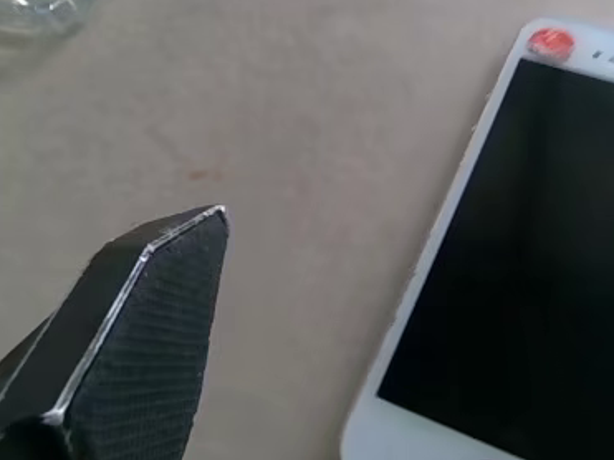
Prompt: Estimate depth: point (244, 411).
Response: It's 13 cm away.

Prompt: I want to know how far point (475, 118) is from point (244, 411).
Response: Roughly 8 cm in a straight line.

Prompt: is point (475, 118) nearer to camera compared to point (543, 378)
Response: no

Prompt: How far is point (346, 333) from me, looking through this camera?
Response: 13 cm.

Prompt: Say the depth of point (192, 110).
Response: I'd estimate 16 cm.

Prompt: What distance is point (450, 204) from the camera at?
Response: Its depth is about 13 cm.

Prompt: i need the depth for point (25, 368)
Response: About 7 cm from the camera.

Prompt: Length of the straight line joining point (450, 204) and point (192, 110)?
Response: I'd say 7 cm.

